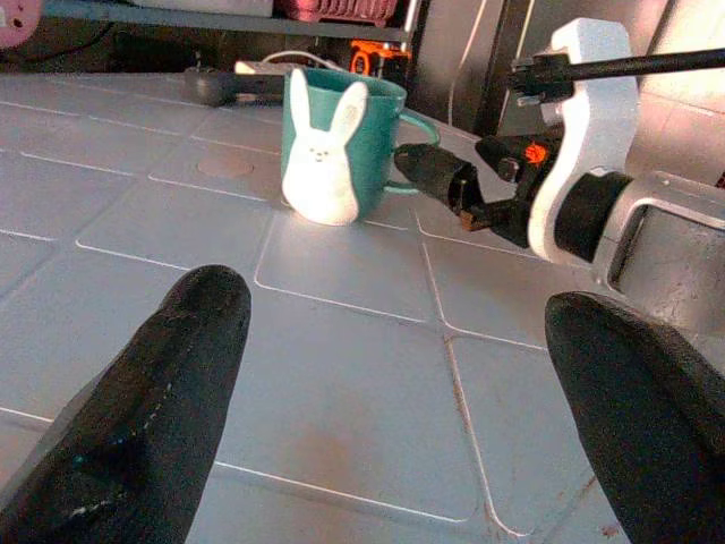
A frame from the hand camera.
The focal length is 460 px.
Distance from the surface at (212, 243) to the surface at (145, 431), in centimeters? 23.8 centimeters.
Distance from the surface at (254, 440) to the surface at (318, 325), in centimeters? 7.4 centimeters.
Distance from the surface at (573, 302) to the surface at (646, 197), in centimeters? 12.9 centimeters.
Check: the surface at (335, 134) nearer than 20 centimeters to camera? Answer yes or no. No.
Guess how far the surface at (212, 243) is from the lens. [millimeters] 283 millimeters.
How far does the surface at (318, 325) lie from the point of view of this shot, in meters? 0.232 meters.
